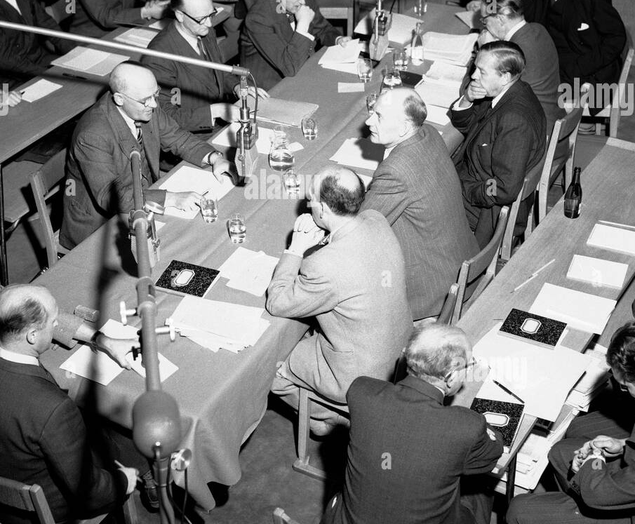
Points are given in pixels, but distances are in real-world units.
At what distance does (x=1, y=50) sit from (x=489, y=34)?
333 cm

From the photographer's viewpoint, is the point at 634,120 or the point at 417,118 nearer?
the point at 417,118

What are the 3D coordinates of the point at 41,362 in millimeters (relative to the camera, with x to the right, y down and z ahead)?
(-1169, 424, 3922)

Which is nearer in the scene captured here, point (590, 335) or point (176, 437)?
point (176, 437)

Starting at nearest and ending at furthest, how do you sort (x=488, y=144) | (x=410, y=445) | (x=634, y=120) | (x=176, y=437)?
(x=176, y=437) → (x=410, y=445) → (x=488, y=144) → (x=634, y=120)

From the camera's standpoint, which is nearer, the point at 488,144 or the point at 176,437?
the point at 176,437

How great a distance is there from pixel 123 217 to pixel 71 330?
0.93 meters

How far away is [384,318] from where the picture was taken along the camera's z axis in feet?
13.2

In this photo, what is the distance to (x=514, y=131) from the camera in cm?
509

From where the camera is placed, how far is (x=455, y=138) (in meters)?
5.61

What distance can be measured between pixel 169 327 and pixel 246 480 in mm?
995

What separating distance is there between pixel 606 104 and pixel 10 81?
414 cm

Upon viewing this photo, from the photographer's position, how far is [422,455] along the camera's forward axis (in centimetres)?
322

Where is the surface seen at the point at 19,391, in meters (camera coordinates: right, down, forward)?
(-1.08, 0.47, 3.36)

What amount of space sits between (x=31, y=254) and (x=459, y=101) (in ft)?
9.64

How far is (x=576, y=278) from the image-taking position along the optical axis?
4.48 meters

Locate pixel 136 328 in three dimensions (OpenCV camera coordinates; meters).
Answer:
(-0.78, 0.29, 4.01)

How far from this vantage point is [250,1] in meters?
7.04

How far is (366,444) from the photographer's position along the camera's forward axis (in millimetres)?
3266

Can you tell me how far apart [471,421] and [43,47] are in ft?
16.6

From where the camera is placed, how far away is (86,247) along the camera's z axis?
4532 mm

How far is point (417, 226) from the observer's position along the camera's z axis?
183 inches

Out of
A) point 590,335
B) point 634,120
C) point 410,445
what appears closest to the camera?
point 410,445
